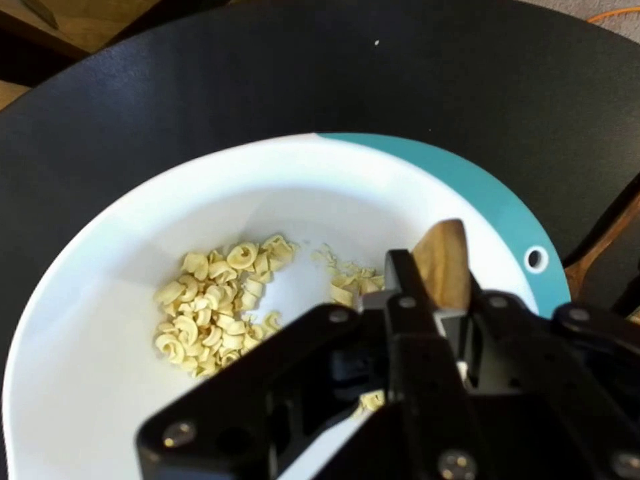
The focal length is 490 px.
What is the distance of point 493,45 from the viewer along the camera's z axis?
1.294ft

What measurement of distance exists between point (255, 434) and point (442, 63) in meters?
0.37

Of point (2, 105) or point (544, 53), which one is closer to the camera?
point (544, 53)

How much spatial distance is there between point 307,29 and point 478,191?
0.21m

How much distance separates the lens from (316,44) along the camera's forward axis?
389 mm

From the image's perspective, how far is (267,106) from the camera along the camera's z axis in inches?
15.54

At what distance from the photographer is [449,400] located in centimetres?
8.4

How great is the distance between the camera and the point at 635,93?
40.2cm

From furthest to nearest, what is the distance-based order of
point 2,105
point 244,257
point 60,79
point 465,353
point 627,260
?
1. point 2,105
2. point 627,260
3. point 60,79
4. point 244,257
5. point 465,353

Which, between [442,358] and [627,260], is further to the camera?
[627,260]

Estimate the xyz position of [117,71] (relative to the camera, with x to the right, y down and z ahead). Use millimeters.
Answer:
(-156, -130, 385)

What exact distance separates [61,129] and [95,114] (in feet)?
0.10

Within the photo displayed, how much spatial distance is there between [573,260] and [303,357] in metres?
0.39

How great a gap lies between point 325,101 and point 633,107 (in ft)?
0.86

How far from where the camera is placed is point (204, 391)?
0.10m

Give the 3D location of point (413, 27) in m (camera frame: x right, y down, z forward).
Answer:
(0.075, -0.171, 0.390)

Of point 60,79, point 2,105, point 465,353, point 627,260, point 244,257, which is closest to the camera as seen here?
point 465,353

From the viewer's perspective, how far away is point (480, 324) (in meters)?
0.12

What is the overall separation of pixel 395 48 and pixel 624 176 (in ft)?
0.74

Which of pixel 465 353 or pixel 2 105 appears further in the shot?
pixel 2 105

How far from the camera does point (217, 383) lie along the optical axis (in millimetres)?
98

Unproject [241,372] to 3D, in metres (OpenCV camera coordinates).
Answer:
(-0.016, 0.027, 0.101)

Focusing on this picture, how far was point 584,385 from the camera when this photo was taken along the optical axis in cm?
8.6
